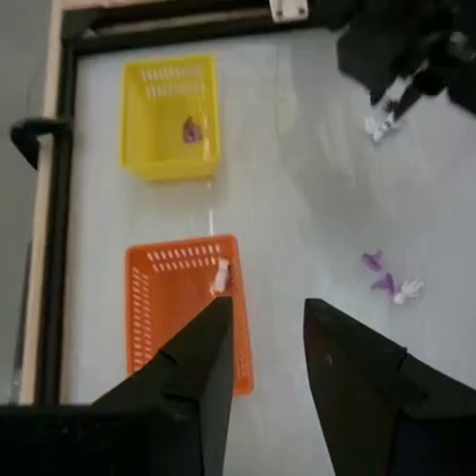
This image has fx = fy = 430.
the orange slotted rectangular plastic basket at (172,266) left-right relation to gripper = Left
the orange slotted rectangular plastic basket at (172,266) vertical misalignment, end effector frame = 12.8 cm down
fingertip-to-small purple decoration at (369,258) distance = 38.3 cm
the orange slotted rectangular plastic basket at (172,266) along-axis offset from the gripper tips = 33.3 cm
